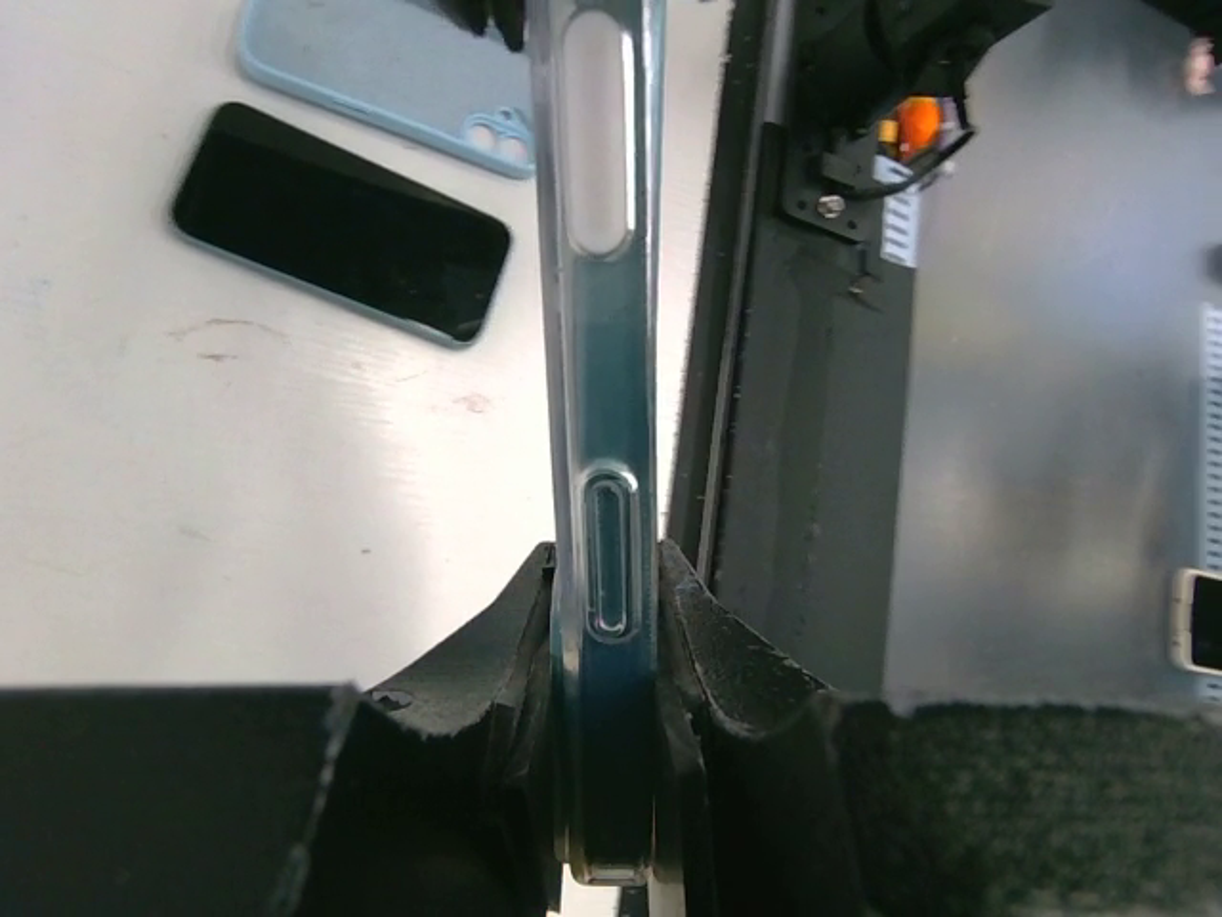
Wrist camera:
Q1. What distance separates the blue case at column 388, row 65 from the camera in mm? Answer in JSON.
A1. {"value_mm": 364}

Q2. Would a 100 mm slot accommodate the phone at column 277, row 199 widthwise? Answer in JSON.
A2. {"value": true}

